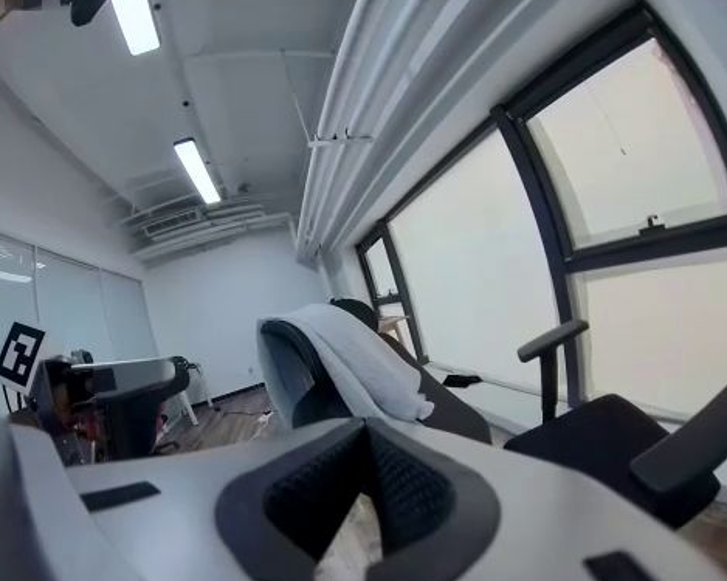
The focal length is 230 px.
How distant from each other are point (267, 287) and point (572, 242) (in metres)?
3.896

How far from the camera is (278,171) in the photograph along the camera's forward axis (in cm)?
326.7

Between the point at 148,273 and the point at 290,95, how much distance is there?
3.528 meters

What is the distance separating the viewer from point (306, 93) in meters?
2.068

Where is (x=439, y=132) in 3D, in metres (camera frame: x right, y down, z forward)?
(0.420, -0.889, 1.146)

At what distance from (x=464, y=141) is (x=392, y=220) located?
118.8 centimetres

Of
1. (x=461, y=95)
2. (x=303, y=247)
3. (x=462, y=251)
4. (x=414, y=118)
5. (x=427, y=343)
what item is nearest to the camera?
(x=461, y=95)

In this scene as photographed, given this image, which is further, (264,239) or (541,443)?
(264,239)

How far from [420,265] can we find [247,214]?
9.532ft

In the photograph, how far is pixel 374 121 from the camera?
4.068 feet

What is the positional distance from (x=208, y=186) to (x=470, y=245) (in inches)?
109.86

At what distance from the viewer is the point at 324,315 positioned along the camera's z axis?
17.41 inches

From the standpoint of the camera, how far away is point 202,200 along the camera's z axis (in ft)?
10.130

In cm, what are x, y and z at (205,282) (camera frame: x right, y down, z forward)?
(-263.8, -15.4, 348.8)

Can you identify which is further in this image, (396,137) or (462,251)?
(462,251)

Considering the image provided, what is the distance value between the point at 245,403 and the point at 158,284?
8.090 ft

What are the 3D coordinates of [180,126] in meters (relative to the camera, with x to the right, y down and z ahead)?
(-1.922, -1.762, 1.830)

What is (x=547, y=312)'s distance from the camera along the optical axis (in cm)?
111.1

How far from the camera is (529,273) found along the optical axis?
1.176 m

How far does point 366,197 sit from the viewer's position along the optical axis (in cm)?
210.4

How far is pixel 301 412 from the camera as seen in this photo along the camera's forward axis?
0.980 ft

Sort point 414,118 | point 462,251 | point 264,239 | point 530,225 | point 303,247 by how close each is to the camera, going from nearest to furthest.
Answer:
point 530,225 < point 414,118 < point 462,251 < point 303,247 < point 264,239

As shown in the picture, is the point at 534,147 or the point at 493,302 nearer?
the point at 534,147
